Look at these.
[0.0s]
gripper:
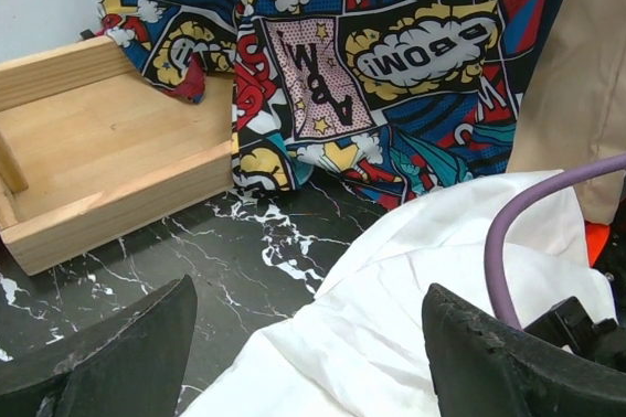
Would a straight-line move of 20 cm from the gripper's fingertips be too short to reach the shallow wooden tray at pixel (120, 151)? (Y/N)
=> Y
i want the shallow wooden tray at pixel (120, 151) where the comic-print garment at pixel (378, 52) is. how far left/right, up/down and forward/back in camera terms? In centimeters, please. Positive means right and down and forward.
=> [27.0, -9.0, -4.3]
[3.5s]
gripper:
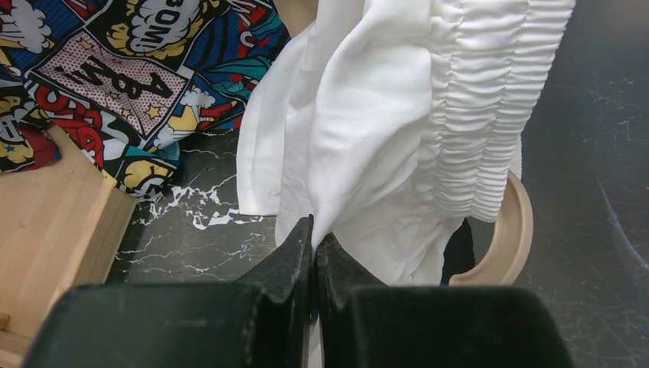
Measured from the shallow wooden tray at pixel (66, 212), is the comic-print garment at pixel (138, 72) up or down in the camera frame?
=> up
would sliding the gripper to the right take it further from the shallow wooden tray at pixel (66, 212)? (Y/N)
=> Y
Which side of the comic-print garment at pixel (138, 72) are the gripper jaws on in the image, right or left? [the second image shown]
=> right
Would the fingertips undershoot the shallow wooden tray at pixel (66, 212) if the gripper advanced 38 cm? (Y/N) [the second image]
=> N
